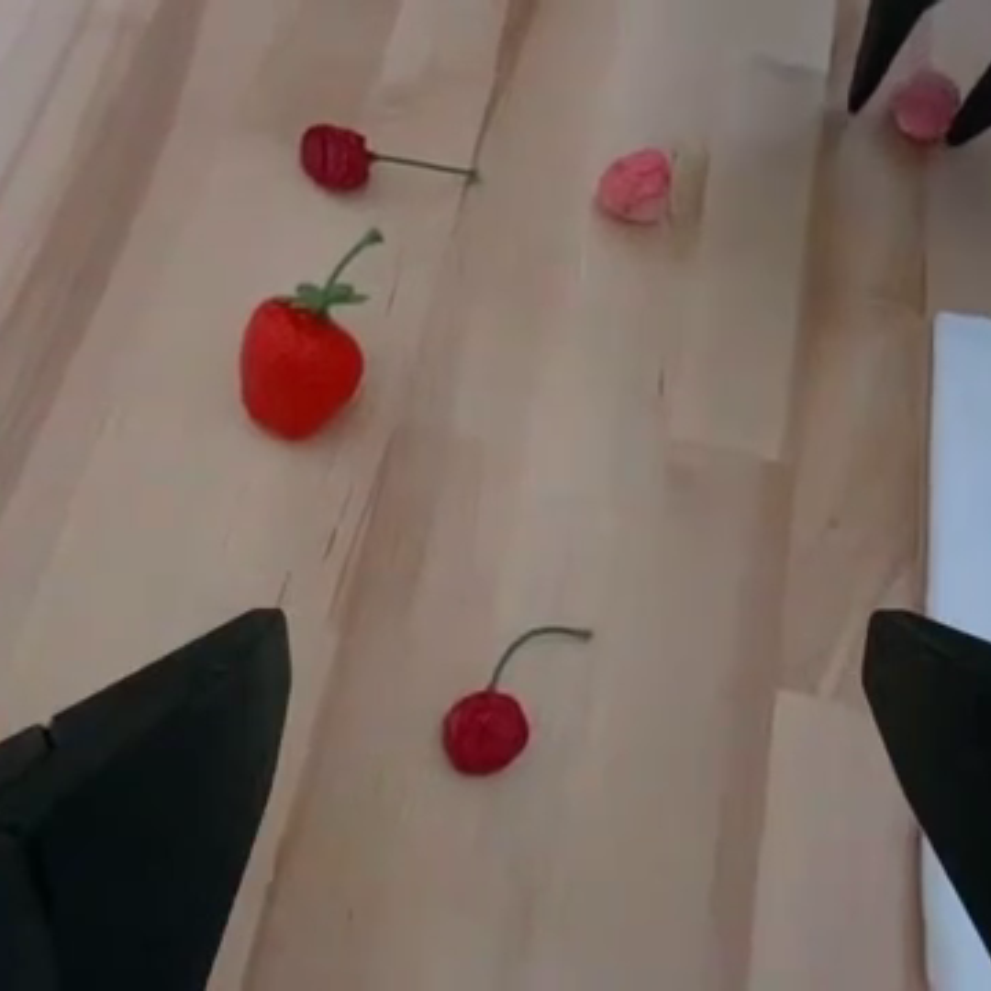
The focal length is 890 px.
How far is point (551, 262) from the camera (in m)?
0.336
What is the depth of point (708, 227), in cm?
35.1
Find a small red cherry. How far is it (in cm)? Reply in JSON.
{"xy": [483, 719], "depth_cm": 26.0}
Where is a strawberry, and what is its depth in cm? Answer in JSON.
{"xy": [301, 348], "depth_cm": 27.7}
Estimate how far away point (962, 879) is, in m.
0.089
